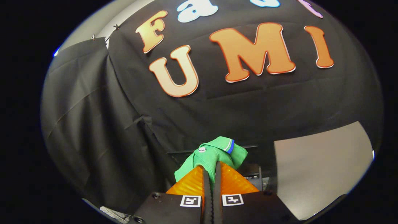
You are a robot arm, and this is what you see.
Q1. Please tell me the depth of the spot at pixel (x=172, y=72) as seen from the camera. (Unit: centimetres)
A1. 60.9 centimetres

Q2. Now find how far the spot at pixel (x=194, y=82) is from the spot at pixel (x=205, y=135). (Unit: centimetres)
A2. 41.6 centimetres

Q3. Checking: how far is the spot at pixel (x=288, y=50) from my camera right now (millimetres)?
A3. 336 millimetres

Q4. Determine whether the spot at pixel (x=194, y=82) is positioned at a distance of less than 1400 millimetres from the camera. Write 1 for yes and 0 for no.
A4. 1

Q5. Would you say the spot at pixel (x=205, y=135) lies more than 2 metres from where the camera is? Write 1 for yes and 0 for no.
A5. 0

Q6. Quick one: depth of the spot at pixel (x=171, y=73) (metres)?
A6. 0.611 metres

